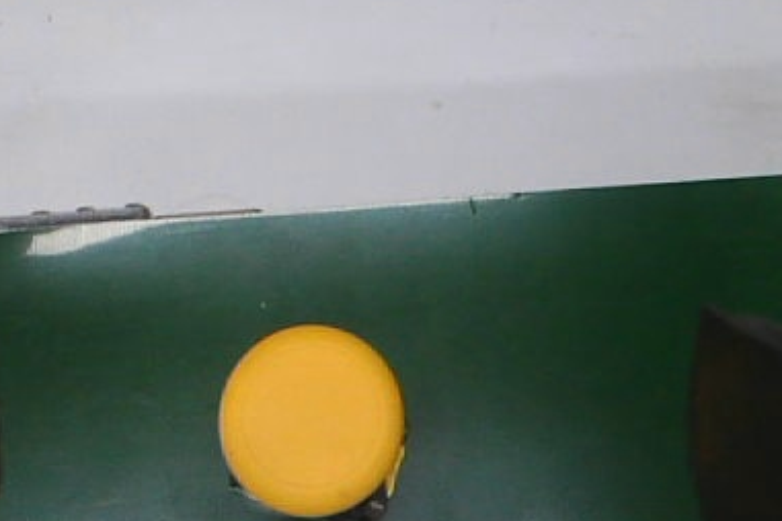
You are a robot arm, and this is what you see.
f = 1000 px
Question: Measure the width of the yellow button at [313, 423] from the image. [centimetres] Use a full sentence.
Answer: The span of the yellow button at [313, 423] from edge to edge is 3.6 centimetres.

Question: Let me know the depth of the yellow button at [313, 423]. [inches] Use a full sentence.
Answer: The yellow button at [313, 423] is at a depth of 7.7 inches.

